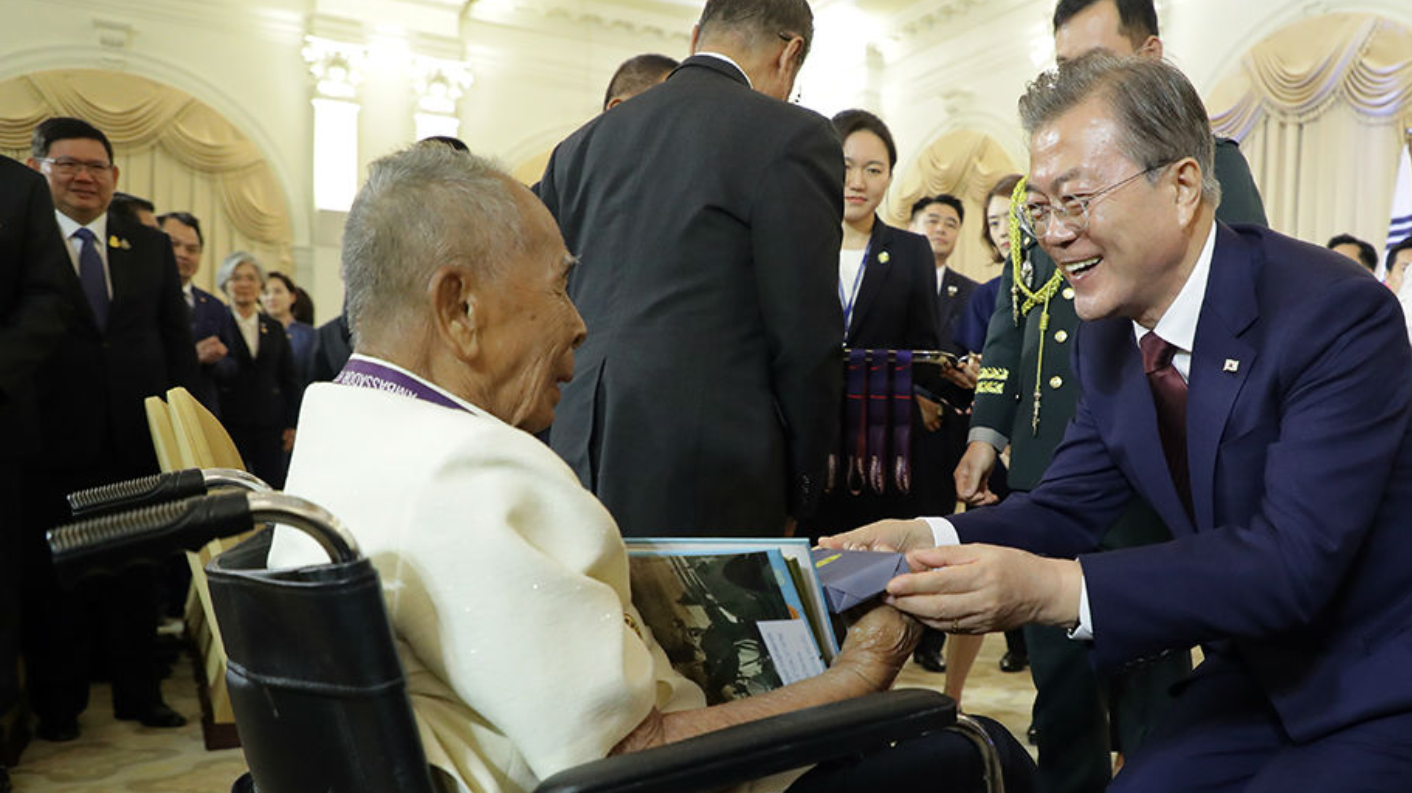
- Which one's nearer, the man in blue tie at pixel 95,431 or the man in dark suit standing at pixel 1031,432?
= man in dark suit standing
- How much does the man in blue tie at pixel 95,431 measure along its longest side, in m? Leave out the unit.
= 1.51
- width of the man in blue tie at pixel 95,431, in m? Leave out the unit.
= 0.42
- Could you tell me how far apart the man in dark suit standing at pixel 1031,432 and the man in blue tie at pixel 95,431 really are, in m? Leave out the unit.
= 2.41
